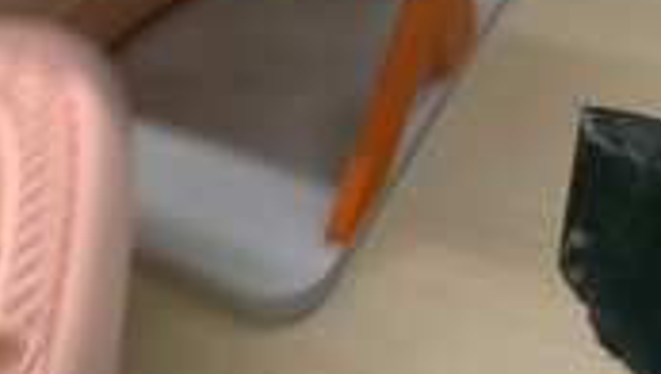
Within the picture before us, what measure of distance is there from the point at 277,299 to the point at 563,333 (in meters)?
0.09

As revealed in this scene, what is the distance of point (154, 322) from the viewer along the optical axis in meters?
0.26

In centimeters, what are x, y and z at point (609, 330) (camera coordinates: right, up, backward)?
(2.9, -1.5, -9.8)

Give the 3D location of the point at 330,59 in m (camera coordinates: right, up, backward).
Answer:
(-0.001, 0.055, -0.356)

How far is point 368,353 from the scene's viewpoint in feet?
0.86

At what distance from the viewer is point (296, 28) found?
1.220 ft

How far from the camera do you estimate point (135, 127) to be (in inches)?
12.31

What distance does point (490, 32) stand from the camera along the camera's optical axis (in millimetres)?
397

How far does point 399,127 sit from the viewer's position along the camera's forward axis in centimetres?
28.0

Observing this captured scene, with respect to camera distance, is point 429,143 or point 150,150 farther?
point 429,143

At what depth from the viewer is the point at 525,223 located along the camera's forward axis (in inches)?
12.10

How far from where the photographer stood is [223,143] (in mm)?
309

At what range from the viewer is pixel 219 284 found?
262 millimetres

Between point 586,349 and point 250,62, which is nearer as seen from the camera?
point 586,349

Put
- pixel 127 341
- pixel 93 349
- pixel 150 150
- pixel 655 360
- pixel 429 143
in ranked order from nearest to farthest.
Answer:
pixel 655 360, pixel 93 349, pixel 127 341, pixel 150 150, pixel 429 143

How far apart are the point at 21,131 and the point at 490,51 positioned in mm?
260

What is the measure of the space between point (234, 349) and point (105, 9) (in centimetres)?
15.8

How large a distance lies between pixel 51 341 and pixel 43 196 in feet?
0.10

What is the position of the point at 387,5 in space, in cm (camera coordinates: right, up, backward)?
(2.6, 8.5, -39.1)

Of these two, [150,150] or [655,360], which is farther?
[150,150]

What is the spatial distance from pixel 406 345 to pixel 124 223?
0.12 meters

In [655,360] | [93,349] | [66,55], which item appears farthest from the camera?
[66,55]

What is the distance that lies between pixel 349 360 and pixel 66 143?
0.12m
